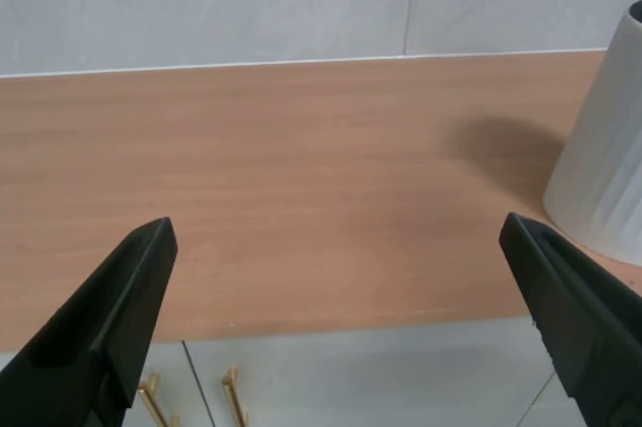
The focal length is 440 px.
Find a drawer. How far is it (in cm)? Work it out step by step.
Pixel: (398, 400)
Edge pixels: (212, 416), (538, 392)
Apparent size = sqrt((538 - 212)^2 + (416 - 392)^2) = 327 px
True size ≈ 38.2 cm
Distance from the camera = focal length * true size / apparent size = 440 * 38.2 / 327 = 51.4 cm
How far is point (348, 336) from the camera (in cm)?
38.2
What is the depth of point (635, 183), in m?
0.363
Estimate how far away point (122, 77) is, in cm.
78.7
